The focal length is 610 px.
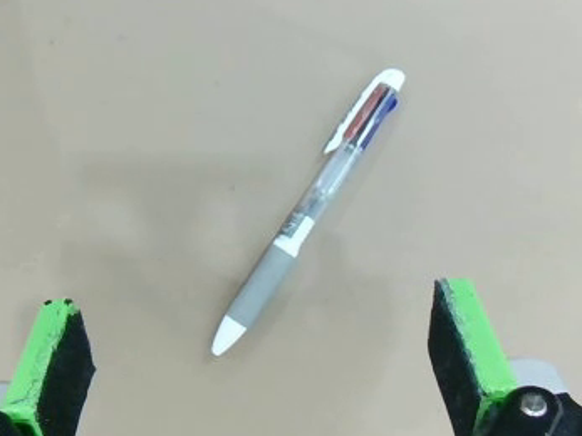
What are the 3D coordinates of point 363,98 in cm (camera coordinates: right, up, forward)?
(3.1, 5.0, 25.4)

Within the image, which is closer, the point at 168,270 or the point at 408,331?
the point at 168,270

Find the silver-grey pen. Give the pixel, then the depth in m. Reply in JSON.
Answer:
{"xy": [311, 215], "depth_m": 0.246}

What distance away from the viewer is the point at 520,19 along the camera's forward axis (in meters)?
0.276

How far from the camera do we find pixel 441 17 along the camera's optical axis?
267 millimetres

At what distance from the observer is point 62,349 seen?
117 mm

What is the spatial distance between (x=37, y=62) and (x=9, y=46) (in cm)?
1.5

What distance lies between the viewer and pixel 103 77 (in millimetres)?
237

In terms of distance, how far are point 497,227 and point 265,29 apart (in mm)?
137

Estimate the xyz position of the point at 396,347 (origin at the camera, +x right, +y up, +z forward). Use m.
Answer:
(0.046, -0.057, 0.261)

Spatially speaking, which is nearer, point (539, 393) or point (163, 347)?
point (539, 393)

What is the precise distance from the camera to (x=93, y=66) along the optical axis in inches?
9.28

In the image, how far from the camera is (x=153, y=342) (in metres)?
0.240

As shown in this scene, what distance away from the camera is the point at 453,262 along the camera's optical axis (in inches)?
10.50

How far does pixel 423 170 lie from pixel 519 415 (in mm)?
183

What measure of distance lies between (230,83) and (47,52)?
78 mm

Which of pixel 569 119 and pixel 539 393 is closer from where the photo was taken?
pixel 539 393

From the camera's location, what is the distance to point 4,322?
22.8 cm
